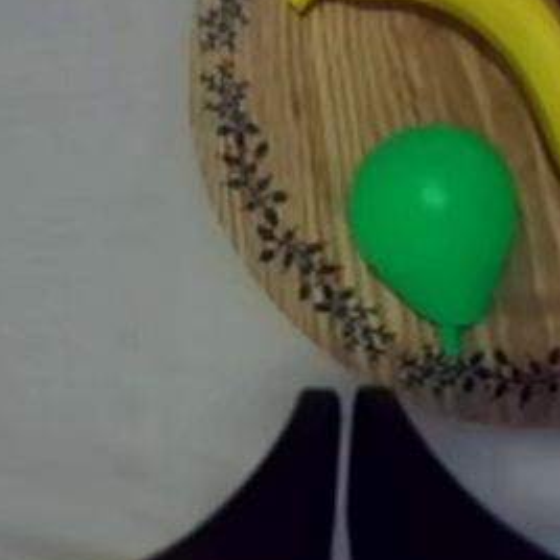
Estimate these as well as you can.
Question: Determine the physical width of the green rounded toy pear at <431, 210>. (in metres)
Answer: 0.066 m

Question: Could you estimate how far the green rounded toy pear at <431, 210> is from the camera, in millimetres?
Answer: 306 mm

